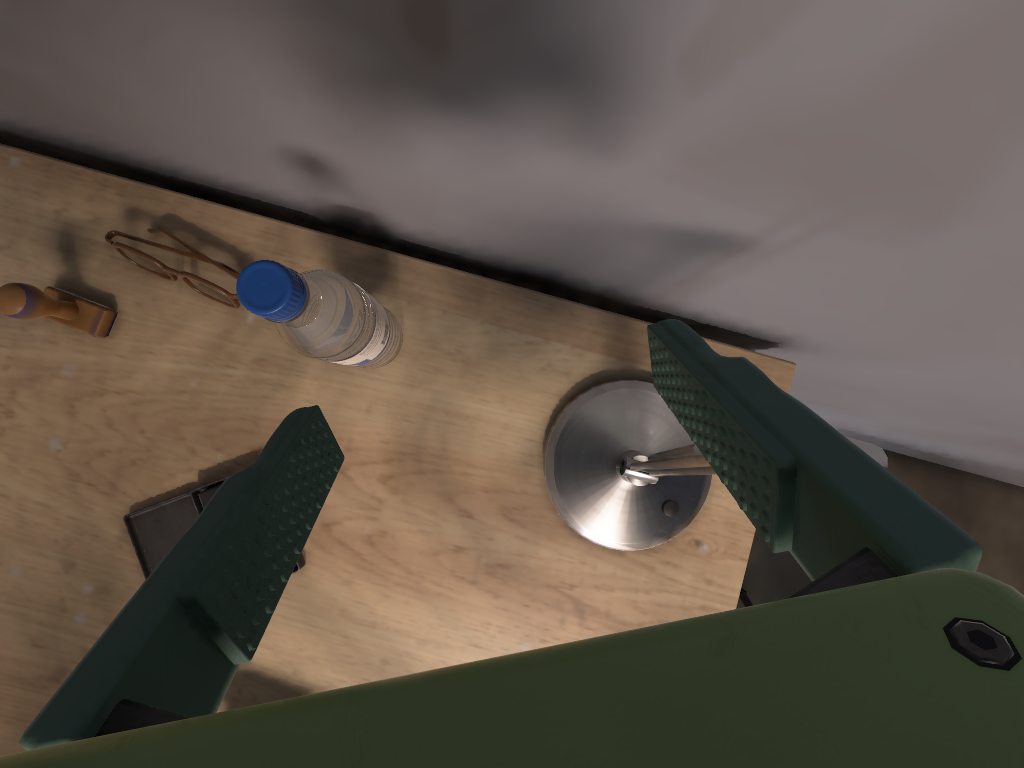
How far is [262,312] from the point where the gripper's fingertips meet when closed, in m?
0.165

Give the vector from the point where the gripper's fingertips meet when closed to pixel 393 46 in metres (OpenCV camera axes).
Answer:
(-0.044, -0.151, 0.052)

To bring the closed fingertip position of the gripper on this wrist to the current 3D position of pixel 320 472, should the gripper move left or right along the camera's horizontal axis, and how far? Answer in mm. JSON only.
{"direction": "left", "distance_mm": 49}

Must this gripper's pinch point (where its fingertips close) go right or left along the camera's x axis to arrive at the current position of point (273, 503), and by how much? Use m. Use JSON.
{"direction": "left", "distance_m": 0.050}

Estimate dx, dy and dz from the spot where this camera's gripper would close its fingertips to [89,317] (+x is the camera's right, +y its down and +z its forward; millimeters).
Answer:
(-396, -67, 289)

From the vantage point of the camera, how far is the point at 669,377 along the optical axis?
0.124 m

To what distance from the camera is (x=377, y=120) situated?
0.262 metres

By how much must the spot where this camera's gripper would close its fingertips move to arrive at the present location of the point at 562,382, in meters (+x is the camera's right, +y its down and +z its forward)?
(0.060, -0.005, 0.320)

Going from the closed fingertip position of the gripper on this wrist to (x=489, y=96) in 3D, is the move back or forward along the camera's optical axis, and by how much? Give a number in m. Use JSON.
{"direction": "forward", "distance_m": 0.069}

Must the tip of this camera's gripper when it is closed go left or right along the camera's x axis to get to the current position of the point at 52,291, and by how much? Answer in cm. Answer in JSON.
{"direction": "left", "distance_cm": 43.1}

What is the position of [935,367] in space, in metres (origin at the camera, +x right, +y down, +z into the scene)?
(0.406, -0.016, 0.436)

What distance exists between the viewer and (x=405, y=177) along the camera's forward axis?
1.080ft

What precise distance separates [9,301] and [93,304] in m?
0.062

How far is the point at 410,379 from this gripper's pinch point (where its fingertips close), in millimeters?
329

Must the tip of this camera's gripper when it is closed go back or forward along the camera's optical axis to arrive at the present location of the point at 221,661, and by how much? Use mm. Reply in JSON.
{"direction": "back", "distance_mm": 57}

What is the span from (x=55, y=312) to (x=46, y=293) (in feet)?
0.134

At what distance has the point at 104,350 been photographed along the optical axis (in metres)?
0.451

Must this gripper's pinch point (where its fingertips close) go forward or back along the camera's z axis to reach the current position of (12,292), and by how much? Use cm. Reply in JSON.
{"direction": "forward", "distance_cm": 23.2}

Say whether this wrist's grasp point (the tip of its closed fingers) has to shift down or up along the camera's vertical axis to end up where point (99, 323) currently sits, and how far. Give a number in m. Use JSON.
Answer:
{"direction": "up", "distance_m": 0.062}
